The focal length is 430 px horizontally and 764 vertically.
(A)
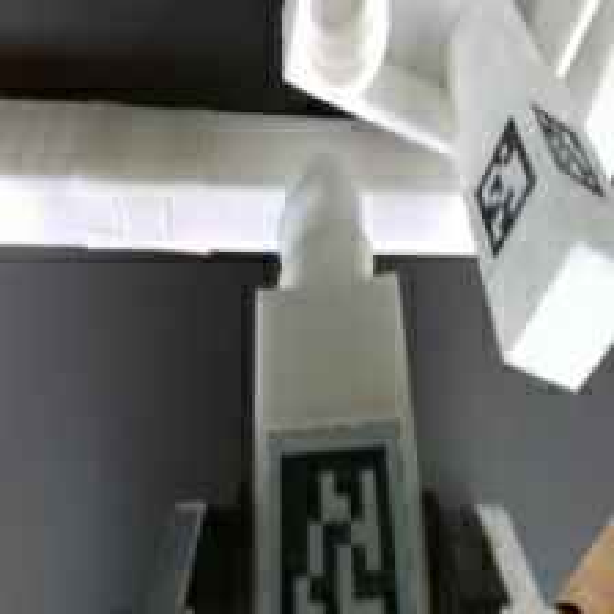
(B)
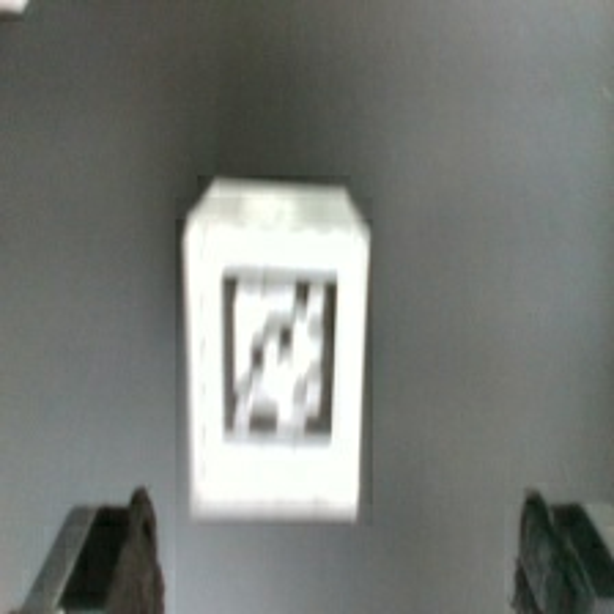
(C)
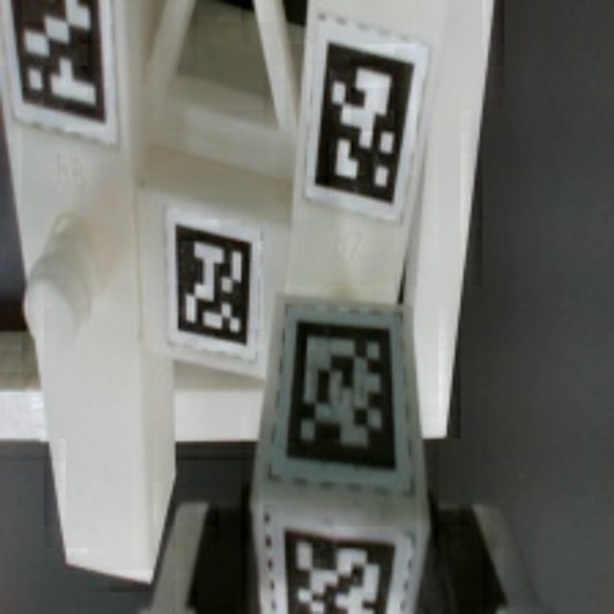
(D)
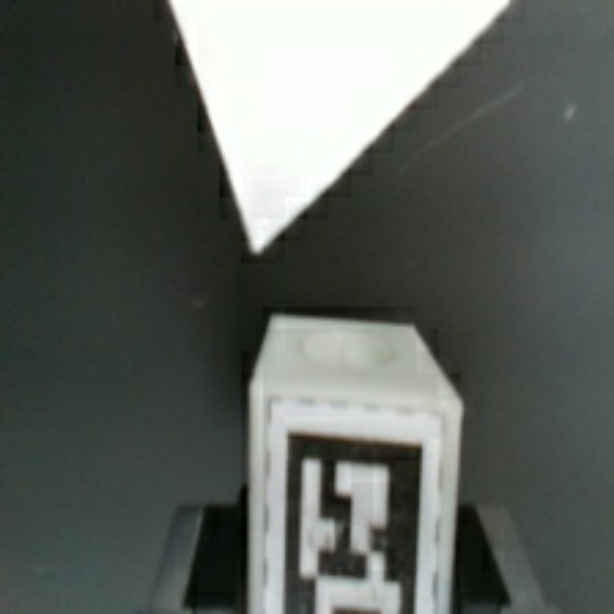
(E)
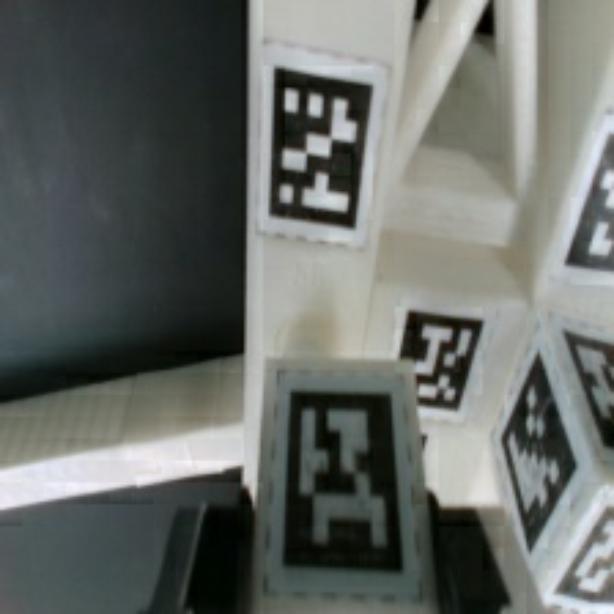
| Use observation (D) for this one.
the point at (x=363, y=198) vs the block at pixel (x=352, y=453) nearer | The block at pixel (x=352, y=453). |
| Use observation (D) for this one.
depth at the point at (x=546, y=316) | 9.3cm. |
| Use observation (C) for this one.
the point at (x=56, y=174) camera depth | 11.0cm. |
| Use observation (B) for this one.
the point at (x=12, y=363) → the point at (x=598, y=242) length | 15.0cm. |
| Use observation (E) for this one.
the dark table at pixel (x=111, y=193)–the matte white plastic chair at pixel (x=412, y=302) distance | 16.4cm. |
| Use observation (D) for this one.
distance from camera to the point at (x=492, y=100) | 8.8cm. |
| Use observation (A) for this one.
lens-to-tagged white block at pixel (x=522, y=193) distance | 13.5cm. |
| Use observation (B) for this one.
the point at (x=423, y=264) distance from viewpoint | 11.1cm. |
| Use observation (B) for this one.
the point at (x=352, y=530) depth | 12.0cm. |
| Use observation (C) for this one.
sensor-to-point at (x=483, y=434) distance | 26.2cm. |
